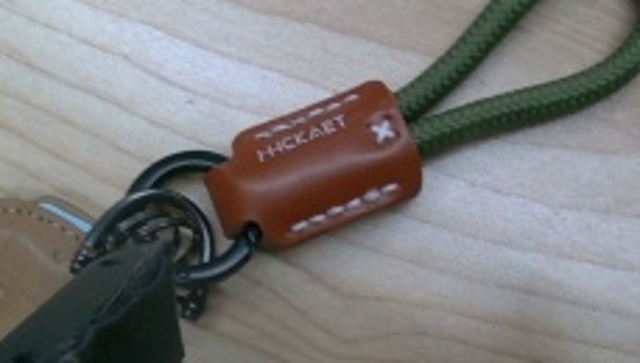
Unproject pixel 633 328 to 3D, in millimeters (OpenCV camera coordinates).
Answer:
(65, 30, 118)

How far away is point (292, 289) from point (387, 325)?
21 mm

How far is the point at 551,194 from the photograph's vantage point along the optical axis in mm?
124

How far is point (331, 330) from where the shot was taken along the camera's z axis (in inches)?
4.76

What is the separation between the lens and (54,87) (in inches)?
5.22

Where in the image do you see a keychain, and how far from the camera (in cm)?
(317, 163), 11.4 cm

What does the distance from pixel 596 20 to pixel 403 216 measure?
6.0 centimetres

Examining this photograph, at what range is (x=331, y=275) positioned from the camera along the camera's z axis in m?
0.123

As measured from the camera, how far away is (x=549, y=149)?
0.125m

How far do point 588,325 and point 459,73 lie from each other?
2.27 inches

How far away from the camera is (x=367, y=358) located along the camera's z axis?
0.392 feet

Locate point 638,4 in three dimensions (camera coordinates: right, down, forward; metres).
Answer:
(0.069, -0.038, 0.130)

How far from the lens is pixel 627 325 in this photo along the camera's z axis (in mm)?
118

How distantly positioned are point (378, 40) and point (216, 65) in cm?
3.4

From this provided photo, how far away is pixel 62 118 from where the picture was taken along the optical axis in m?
0.131
